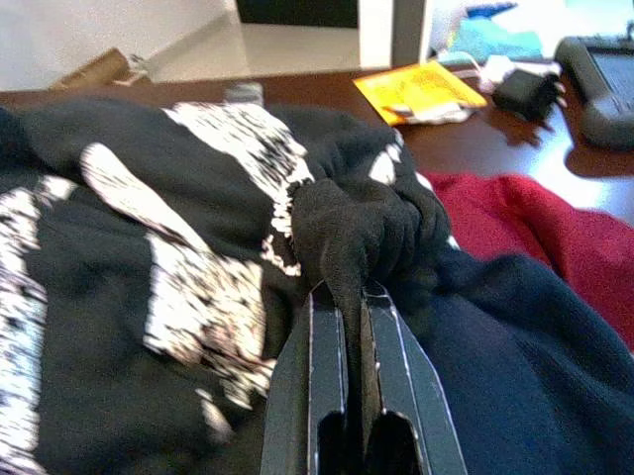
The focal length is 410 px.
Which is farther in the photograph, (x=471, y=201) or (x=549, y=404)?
(x=471, y=201)

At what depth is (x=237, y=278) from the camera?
0.465 ft

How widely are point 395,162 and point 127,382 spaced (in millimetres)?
111

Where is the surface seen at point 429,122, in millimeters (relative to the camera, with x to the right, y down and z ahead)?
(119, -124, 442)

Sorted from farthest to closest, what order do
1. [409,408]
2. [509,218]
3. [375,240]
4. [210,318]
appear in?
[509,218]
[210,318]
[375,240]
[409,408]

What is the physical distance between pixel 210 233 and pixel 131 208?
31mm

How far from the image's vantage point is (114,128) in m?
0.166

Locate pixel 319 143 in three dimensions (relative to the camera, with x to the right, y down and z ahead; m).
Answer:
(0.000, -0.032, 0.143)

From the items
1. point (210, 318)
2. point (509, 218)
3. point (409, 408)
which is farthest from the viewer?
point (509, 218)

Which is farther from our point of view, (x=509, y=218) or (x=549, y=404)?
(x=509, y=218)

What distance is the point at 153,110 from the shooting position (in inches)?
7.02

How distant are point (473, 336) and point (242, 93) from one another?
479 millimetres

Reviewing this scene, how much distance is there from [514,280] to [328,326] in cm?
6.9

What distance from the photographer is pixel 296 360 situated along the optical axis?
2.79 inches

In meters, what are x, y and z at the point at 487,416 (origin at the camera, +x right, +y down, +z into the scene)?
(0.038, 0.041, 0.092)

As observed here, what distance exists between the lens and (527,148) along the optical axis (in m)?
0.395

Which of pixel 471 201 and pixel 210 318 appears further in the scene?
pixel 471 201

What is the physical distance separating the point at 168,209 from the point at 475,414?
0.121 meters

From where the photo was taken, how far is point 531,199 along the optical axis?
9.37 inches

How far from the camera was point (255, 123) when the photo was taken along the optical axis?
0.593 feet

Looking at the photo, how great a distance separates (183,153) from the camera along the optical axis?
0.541 ft

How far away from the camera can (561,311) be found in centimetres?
11.4

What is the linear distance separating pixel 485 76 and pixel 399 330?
50.2 centimetres
